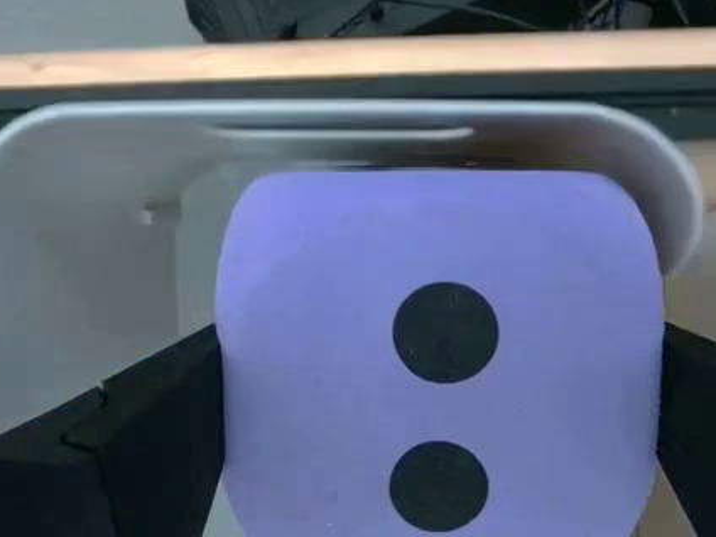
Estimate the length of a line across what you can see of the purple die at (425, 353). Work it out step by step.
Actual span ≈ 7.2 cm
Edges: (223, 353), (659, 353)
Span in pixels = 659 − 223 = 436 px
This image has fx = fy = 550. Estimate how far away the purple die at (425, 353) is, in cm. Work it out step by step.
Distance from the camera = focal length × actual span ÷ span in pixels = 550 × 7.2 ÷ 436 = 9.1 cm
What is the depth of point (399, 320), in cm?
8.8
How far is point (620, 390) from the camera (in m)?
0.088
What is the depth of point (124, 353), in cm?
16.4
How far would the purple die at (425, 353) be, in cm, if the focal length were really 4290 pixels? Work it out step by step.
Distance from the camera = focal length × actual span ÷ span in pixels = 4290 × 7.2 ÷ 436 = 70.8 cm
